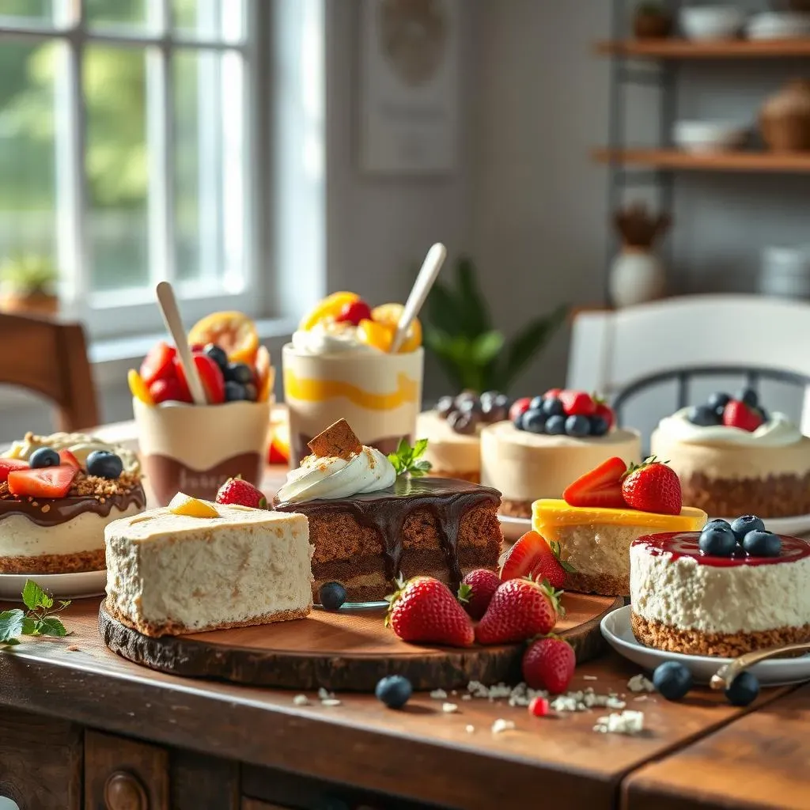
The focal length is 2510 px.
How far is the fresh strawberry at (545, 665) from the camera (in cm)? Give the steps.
Edges: (552, 636), (552, 694)
Physical span ≈ 2.7 cm
Span in pixels = 694 − 636 = 58 px
Distance = focal length × physical span ÷ span in pixels = 2510 × 2.7 ÷ 58 = 116.8 cm
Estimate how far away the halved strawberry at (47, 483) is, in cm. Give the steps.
Edges: (7, 482), (77, 473)
Physical span ≈ 3.7 cm
Span in pixels = √((77 − 7)² + (482 − 473)²) = 71 px
Distance = focal length × physical span ÷ span in pixels = 2510 × 3.7 ÷ 71 = 130.8 cm
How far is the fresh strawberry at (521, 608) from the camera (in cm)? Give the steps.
Edges: (475, 624), (556, 623)
Physical span ≈ 3.8 cm
Span in pixels = √((556 − 475)² + (624 − 623)²) = 81 px
Distance = focal length × physical span ÷ span in pixels = 2510 × 3.8 ÷ 81 = 117.8 cm
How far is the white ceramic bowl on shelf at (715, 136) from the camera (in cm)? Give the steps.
Edges: (672, 131), (748, 131)
Physical span ≈ 9.0 cm
Span in pixels = 748 − 672 = 76 px
Distance = focal length × physical span ÷ span in pixels = 2510 × 9.0 ÷ 76 = 297.2 cm
